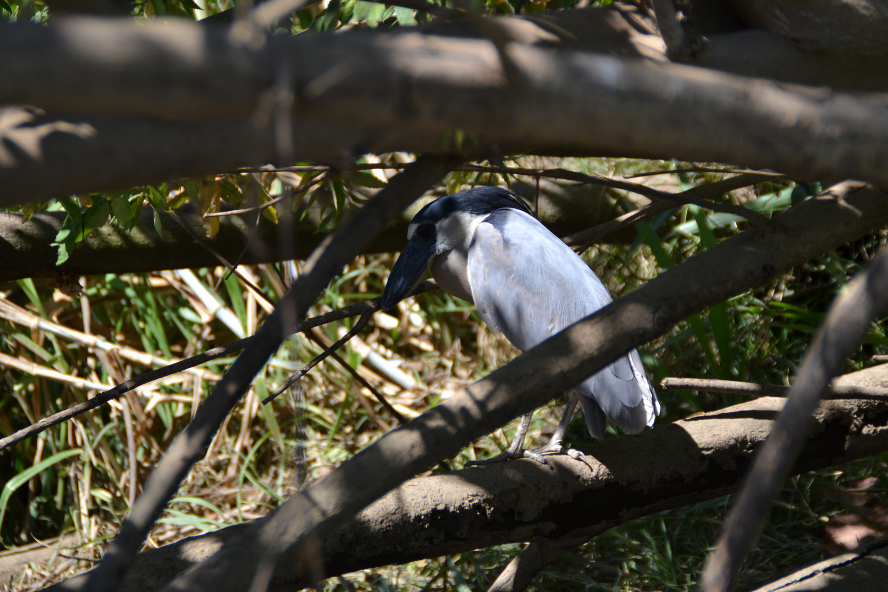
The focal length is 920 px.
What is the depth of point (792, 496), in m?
1.214
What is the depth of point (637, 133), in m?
0.600
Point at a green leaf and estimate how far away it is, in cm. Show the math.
Position in the image: (269, 414)
Edge pixels: (259, 378), (282, 451)
Size in pixels = sqrt((282 - 259)^2 + (451 - 378)^2) = 77 px
Physical size: about 13.2 cm
Depth = focal length * physical size / size in pixels = 920 * 13.2 / 77 = 157.7 cm
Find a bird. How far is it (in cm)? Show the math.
Position in the image: (522, 298)
Edge pixels: (434, 202), (639, 431)
Size in pixels = sqrt((639 - 434)^2 + (431 - 202)^2) = 307 px
Physical size: about 40.1 cm
Depth = focal length * physical size / size in pixels = 920 * 40.1 / 307 = 120.2 cm
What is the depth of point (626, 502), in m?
1.009
